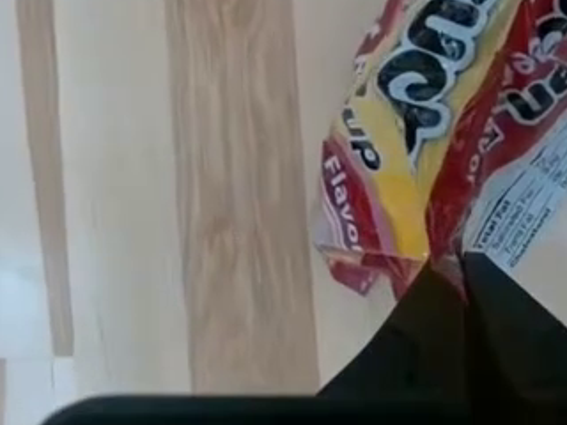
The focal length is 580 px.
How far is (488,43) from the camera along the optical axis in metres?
0.091

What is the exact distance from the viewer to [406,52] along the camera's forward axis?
0.094 meters

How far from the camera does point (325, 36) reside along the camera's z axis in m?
0.191

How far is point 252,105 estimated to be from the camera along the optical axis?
7.90 inches

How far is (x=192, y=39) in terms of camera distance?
0.208 metres

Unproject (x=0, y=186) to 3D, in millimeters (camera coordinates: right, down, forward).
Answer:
(-102, -10, 235)

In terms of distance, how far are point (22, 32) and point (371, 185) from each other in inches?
7.13

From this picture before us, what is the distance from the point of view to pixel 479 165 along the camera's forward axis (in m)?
0.097

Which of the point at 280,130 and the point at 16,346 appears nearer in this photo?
the point at 280,130

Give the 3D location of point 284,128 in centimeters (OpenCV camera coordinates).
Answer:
(0.1, -2.8, 19.7)

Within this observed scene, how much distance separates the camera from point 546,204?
108 mm

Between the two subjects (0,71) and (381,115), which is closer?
(381,115)

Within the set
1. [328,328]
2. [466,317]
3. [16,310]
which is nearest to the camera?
[466,317]

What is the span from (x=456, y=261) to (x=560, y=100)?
0.036m

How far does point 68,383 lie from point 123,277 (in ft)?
0.145

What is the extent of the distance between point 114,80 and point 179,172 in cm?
4.2

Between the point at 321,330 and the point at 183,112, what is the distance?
0.089 m

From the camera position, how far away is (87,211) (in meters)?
0.223

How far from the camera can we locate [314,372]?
0.195m

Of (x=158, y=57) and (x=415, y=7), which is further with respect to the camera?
(x=158, y=57)

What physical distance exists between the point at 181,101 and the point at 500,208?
0.136 meters

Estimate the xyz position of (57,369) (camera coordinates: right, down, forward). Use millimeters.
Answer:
(-79, 56, 228)

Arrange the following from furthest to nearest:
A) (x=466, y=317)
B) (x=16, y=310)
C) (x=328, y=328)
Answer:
(x=16, y=310) → (x=328, y=328) → (x=466, y=317)
